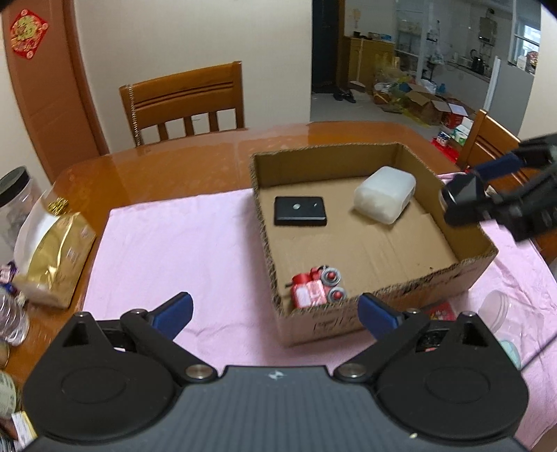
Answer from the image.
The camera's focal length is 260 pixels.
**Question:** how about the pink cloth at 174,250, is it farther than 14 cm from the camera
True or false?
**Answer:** True

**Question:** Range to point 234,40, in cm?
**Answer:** 147 cm

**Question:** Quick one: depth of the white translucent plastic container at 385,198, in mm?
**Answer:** 303 mm

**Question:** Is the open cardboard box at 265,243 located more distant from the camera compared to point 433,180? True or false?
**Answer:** False

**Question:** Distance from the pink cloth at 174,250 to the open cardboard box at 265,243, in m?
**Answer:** 0.15 m

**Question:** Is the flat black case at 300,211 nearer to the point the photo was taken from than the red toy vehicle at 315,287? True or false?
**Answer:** False

